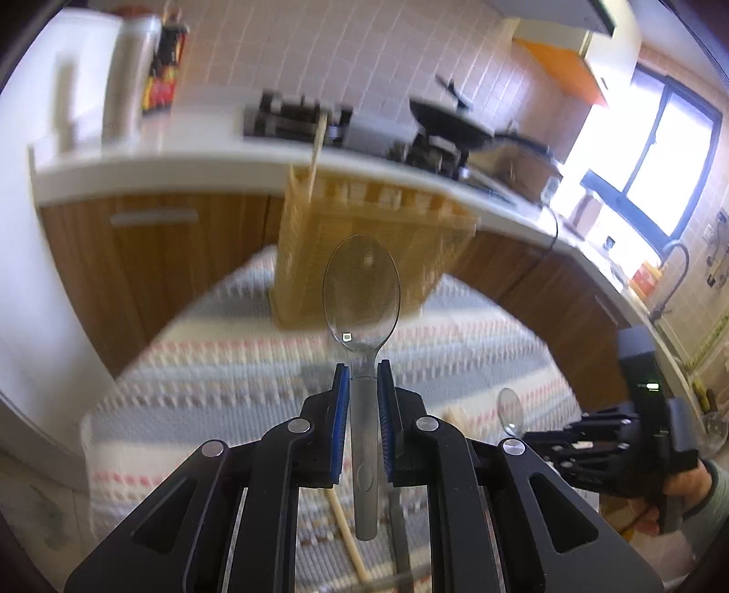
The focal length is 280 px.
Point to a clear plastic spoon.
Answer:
(362, 292)

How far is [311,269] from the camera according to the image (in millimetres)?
224

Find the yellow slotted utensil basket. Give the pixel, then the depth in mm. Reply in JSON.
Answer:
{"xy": [305, 258], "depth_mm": 213}

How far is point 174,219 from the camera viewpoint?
313mm

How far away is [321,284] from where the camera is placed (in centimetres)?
24.1

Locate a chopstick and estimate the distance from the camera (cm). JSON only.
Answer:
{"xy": [346, 538], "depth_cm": 15.4}

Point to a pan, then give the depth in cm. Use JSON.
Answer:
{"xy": [449, 123], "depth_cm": 60.7}

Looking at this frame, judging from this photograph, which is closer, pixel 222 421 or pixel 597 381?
pixel 222 421

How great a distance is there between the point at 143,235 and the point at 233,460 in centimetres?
39.9

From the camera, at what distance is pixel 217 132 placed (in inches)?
13.55

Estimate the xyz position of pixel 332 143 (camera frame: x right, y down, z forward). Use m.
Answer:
(-0.057, -0.290, 0.453)

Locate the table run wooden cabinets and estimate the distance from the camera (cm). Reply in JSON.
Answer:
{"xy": [151, 247], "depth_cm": 32.7}

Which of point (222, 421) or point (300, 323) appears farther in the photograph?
point (300, 323)

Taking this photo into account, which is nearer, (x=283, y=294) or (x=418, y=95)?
(x=283, y=294)

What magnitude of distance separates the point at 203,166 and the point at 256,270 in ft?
0.506

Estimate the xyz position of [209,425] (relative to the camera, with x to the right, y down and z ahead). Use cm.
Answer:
(-12.2, 9.7, 18.2)

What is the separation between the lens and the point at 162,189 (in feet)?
0.900

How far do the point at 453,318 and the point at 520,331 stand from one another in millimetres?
141

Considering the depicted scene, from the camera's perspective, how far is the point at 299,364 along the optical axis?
0.252 m

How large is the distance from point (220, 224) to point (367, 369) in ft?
1.092

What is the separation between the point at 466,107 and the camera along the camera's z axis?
2.118ft

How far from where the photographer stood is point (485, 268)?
0.720 m
